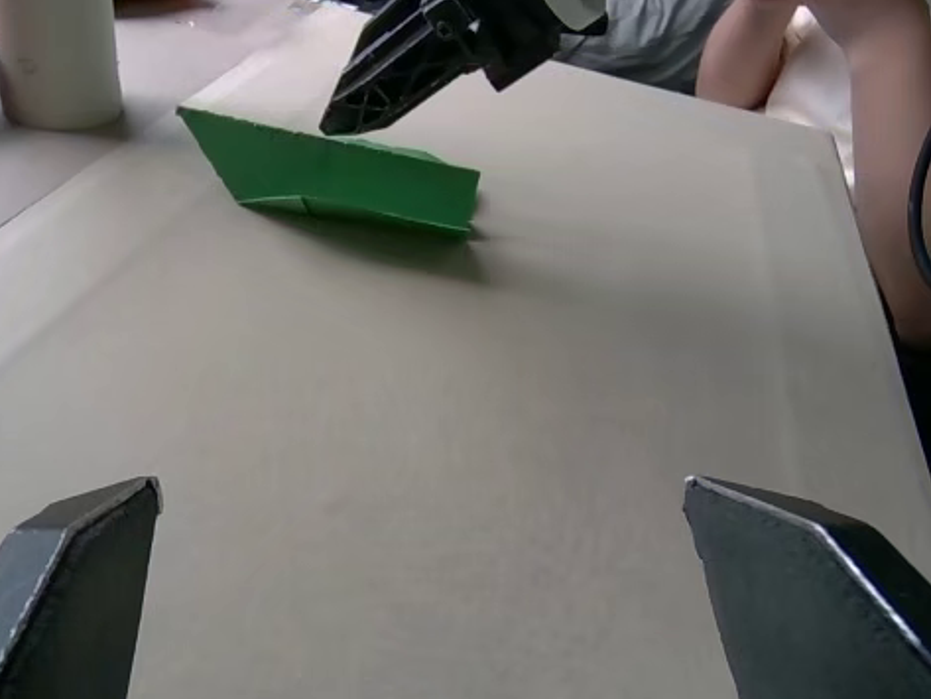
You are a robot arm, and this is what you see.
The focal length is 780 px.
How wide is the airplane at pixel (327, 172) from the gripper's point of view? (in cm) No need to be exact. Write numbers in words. Three centimetres.
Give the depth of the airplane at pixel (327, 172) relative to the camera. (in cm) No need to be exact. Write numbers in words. Thirty-five centimetres.
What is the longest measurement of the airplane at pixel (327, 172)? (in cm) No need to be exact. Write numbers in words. Thirteen centimetres.
